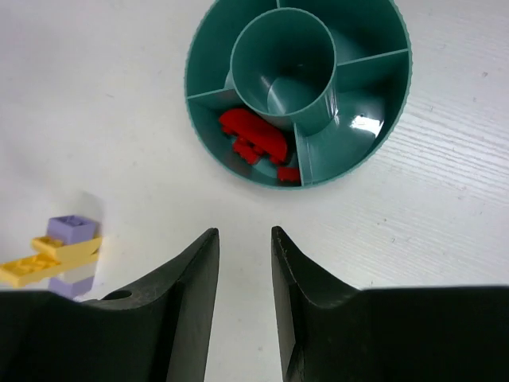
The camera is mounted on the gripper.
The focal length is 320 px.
Question: If the central cup shifted slightly left in the frame, would the horizontal distance between the central cup and the purple brick near [73, 228] shrink?
Answer: yes

Question: Which gripper side, right or left, should face away from the purple brick near [73, 228] for a sideways push, as the camera sees it?
Answer: right

